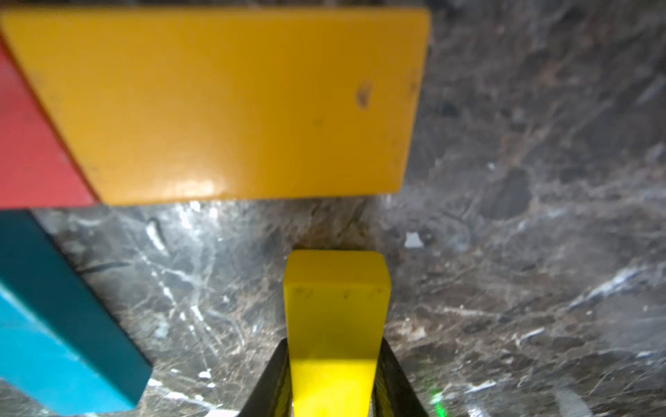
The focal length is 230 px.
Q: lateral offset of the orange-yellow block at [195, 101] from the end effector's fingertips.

left by 2.2 centimeters

